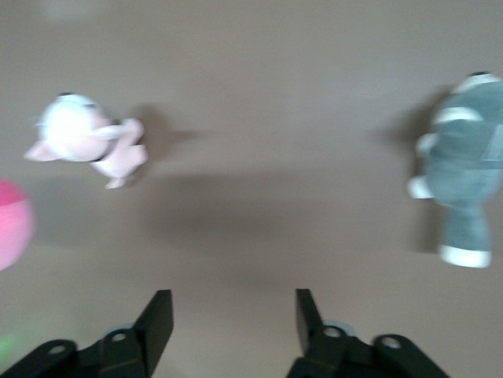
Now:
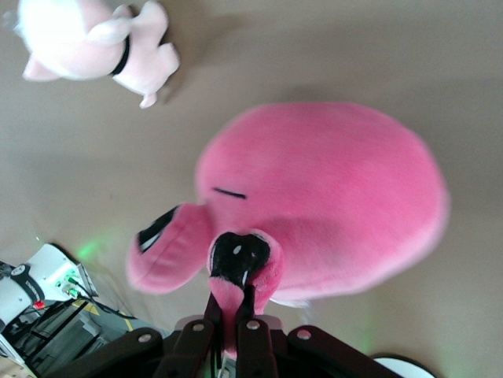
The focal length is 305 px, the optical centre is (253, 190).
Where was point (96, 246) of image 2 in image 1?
[15, 337]
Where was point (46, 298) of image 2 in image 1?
out of view
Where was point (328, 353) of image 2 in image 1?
on the gripper
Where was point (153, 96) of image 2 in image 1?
[122, 180]
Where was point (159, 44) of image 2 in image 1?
[133, 145]
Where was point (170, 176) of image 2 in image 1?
[122, 248]
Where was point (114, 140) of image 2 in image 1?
[73, 217]
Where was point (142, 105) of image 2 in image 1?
[108, 186]
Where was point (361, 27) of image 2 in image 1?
[266, 143]
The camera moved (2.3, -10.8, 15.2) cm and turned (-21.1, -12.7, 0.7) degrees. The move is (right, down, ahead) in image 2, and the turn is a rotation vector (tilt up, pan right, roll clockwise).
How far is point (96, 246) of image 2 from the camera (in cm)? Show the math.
In image 1: (15, 337)
Lens distortion: small
Corrected for the turn = (15, 337) rotated by (21.1, 12.7, -0.7) degrees = (125, 207)
Parallax in y = 207 - 246 = -39 px
Pixels from centre = 207 - 190 = 17 px
Depth = (focal length × move down - pixels from centre × move ahead) / parallax = (305 × (-10.8) - 17 × 15.2) / (-39) = (-3294 - 258.4) / (-39) = -3552.4 / (-39) = 91.1 cm
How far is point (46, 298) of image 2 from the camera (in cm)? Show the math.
In image 1: out of view, so can't triangulate
Estimated depth ≈ 97.6 cm
